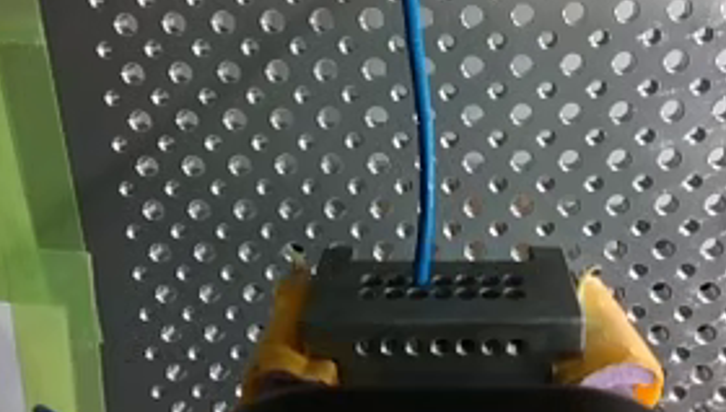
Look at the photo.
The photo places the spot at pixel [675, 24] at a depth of 12 inches.
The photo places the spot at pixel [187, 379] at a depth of 15 inches.
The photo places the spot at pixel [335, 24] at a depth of 12 inches.
